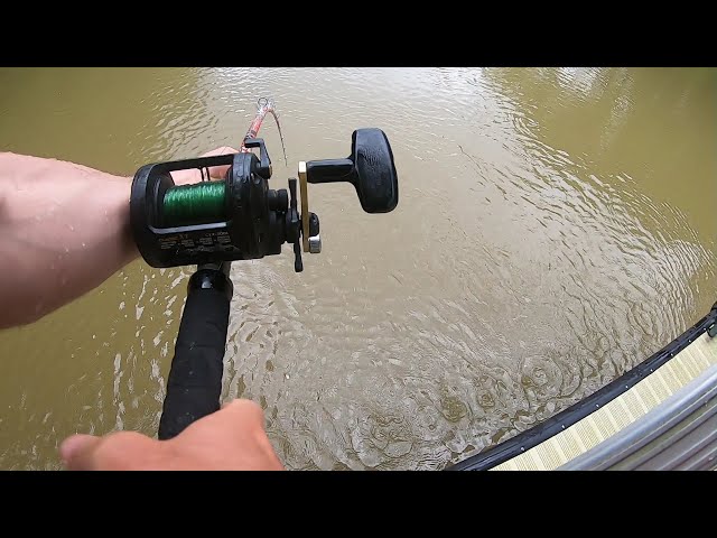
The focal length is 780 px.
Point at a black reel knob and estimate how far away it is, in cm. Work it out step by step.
Location: (363, 170)
Endpoints: (310, 160), (398, 186)
Apparent size = sqrt((398 - 310)^2 + (186 - 160)^2) = 92 px
Actual size ≈ 6.4 cm
Distance = focal length * actual size / apparent size = 780 * 6.4 / 92 = 54.3 cm
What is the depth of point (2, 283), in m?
0.489
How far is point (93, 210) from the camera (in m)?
0.531
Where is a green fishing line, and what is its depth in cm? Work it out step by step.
Location: (194, 204)
Endpoints: (163, 212), (225, 196)
Apparent size = sqrt((225 - 163)^2 + (212 - 196)^2) = 64 px
Actual size ≈ 4.4 cm
Distance = focal length * actual size / apparent size = 780 * 4.4 / 64 = 53.6 cm
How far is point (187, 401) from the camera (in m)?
0.478
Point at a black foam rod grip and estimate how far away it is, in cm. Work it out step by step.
Location: (198, 354)
Endpoints: (171, 437), (216, 271)
Apparent size = sqrt((216 - 171)^2 + (437 - 271)^2) = 172 px
Actual size ≈ 11.2 cm
Distance = focal length * actual size / apparent size = 780 * 11.2 / 172 = 50.8 cm
